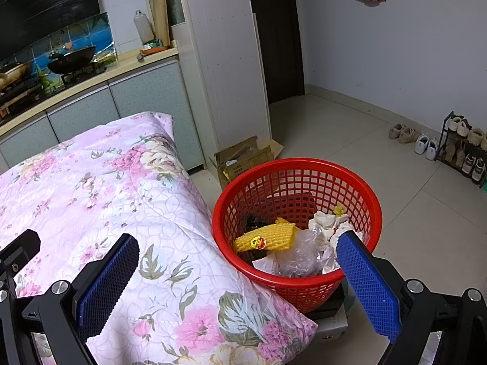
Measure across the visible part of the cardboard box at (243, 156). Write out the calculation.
Real size ≈ 33.5 cm
Edges: (217, 172), (273, 140)
Apparent size = √((273 - 217)² + (172 - 140)²) = 64 px
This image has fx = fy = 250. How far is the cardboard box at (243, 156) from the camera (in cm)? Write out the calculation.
Depth = focal length · real size / apparent size = 250 · 33.5 / 64 = 130.9 cm
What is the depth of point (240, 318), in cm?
17.6
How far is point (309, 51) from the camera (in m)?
2.158
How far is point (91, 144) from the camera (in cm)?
51.3
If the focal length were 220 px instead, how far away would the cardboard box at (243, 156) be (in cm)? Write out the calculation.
Depth = focal length · real size / apparent size = 220 · 33.5 / 64 = 115.2 cm
